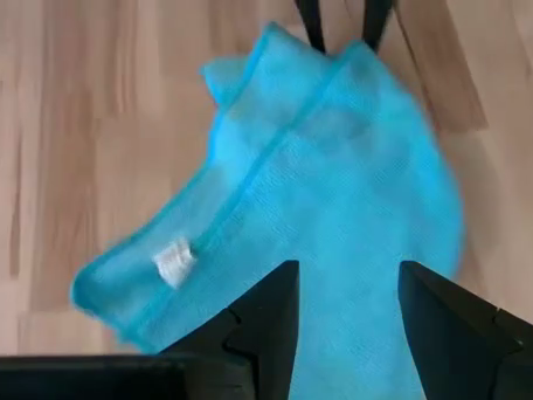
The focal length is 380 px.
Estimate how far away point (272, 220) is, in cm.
22.3
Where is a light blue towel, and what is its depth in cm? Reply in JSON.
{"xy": [322, 187], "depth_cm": 22.9}
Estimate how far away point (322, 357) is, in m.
0.209
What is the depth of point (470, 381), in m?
0.067
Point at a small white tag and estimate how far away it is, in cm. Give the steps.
Position in the image: (173, 259)
Endpoints: (160, 275), (192, 253)
Apparent span = sqrt((192 - 160)**2 + (275 - 253)**2) = 39 px
True span ~ 2.1 cm
Distance = focal length * true span / apparent span = 380 * 2.1 / 39 = 20.5 cm
